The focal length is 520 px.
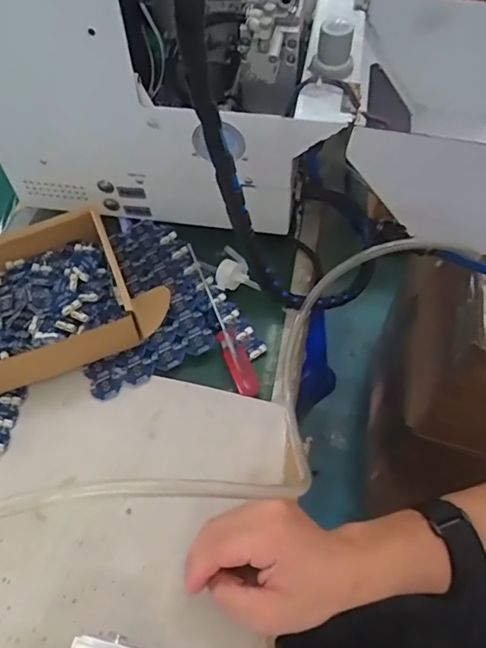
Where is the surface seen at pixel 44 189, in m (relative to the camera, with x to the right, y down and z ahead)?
(-0.211, -0.142, 0.545)

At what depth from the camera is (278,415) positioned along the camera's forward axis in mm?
446

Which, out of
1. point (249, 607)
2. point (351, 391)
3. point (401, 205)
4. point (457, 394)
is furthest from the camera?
point (351, 391)

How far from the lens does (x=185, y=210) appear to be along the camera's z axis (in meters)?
0.537

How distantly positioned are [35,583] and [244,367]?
23.5 centimetres

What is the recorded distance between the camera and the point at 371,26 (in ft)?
1.908

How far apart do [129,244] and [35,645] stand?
0.361 m

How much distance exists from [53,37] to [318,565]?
43.0cm

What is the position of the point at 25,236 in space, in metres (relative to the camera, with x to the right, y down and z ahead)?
(-0.213, -0.085, 0.504)

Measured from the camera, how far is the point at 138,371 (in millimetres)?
472

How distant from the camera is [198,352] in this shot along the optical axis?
0.477 metres

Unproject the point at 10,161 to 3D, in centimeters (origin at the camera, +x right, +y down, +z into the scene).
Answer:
(-23.5, -16.4, 51.9)

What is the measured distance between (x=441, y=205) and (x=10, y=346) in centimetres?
40.4

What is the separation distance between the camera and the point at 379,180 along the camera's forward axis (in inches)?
18.19

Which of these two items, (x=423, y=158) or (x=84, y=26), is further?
(x=423, y=158)

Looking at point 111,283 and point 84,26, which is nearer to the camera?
point 84,26

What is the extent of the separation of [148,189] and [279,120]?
0.158 meters

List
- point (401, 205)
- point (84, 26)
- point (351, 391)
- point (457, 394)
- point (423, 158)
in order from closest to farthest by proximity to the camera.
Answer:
1. point (84, 26)
2. point (423, 158)
3. point (401, 205)
4. point (457, 394)
5. point (351, 391)

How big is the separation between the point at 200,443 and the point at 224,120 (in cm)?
27.0

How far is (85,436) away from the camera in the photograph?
1.461ft

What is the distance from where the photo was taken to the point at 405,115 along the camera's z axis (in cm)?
58.0

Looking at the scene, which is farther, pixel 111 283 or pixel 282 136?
pixel 111 283

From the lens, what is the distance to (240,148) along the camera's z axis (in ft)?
1.504
